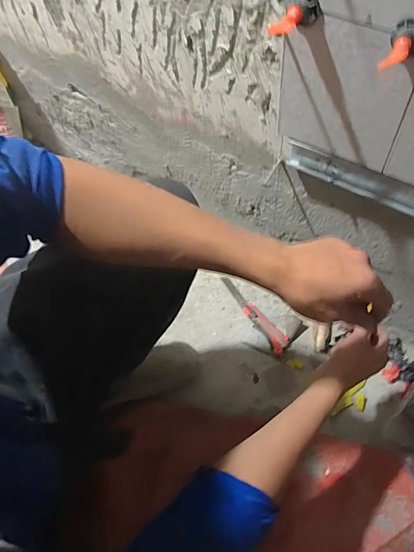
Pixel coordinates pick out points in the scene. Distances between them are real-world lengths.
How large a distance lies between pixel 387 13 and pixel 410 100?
8.1cm

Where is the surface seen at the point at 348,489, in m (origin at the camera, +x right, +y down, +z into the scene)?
(0.234, 0.341, 0.543)

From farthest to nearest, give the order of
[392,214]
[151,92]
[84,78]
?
[84,78]
[151,92]
[392,214]

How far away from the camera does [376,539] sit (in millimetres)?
497

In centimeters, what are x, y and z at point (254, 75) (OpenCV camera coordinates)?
(6.9, -25.4, 45.3)

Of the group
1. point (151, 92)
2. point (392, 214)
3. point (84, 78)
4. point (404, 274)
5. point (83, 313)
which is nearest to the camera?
point (83, 313)

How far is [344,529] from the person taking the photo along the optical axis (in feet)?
1.608

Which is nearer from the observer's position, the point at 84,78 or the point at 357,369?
the point at 357,369

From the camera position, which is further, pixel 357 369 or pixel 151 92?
pixel 151 92

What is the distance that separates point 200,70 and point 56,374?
41.2 cm

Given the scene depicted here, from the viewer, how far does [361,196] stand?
1.518 ft

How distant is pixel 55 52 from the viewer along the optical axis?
660 millimetres

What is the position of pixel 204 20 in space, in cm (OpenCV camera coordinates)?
(0.7, -30.8, 44.5)

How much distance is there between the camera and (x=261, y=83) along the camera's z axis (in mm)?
456

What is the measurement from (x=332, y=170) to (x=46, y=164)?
1.120ft

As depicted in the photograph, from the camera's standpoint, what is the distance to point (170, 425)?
2.104ft

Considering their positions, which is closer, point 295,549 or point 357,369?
point 357,369

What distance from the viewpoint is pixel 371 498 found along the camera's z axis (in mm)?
509

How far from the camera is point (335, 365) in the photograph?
1.428ft

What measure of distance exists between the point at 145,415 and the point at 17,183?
47.0 cm

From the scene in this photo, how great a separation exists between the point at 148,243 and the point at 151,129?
0.408 m

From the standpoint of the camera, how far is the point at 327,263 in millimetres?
293

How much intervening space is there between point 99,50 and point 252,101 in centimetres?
26.1
